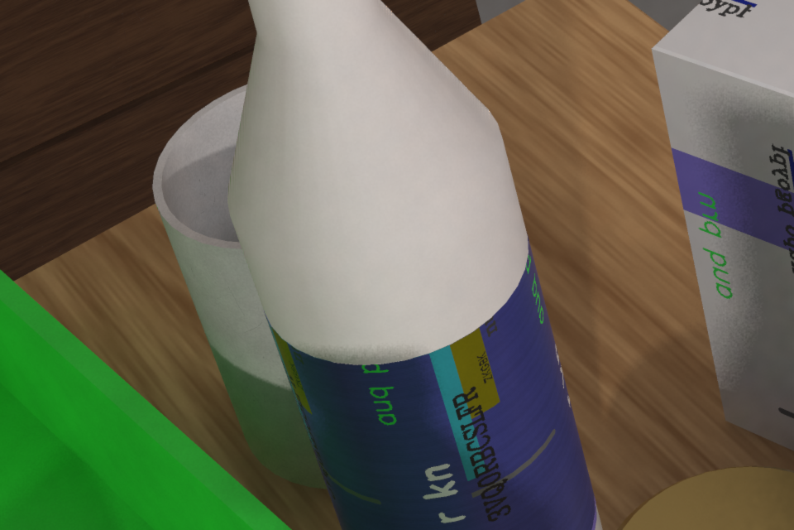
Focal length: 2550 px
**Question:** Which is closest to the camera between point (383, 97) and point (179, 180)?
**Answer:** point (383, 97)

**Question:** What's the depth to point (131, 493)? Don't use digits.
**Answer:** eight hundred fifty-eight millimetres

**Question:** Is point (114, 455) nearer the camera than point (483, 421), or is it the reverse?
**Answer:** point (483, 421)

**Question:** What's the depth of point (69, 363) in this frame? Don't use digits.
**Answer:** eight hundred twenty-four millimetres

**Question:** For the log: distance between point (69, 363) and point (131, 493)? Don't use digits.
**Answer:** fifty-nine millimetres

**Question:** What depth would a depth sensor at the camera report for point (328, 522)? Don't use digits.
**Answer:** eight hundred fifty millimetres

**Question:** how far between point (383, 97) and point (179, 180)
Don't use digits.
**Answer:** two hundred seven millimetres

